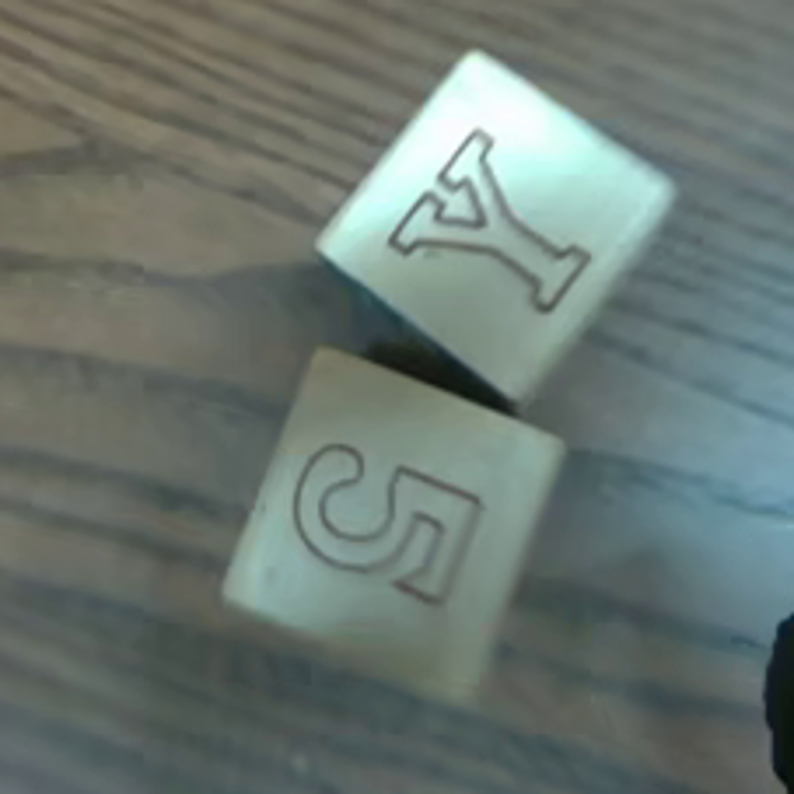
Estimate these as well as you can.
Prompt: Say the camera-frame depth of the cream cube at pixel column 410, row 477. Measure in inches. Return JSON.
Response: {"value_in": 5.0}

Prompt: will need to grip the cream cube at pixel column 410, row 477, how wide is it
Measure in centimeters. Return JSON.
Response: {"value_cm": 3.0}

